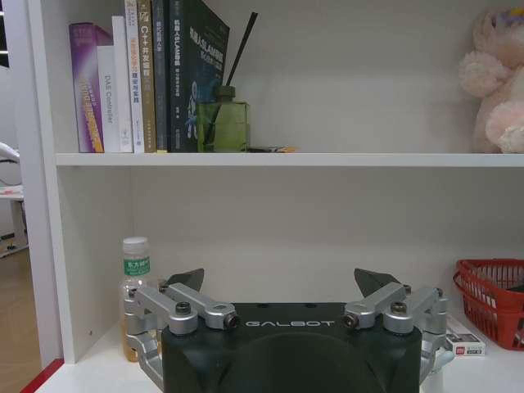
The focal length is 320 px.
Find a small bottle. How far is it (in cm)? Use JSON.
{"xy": [223, 120], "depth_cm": 57.6}
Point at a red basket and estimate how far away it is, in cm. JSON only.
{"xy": [494, 307], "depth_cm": 57.4}
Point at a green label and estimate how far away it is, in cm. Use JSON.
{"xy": [133, 266], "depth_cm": 52.9}
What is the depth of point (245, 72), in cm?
68.4
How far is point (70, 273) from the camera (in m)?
0.521
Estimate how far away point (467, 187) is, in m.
0.695
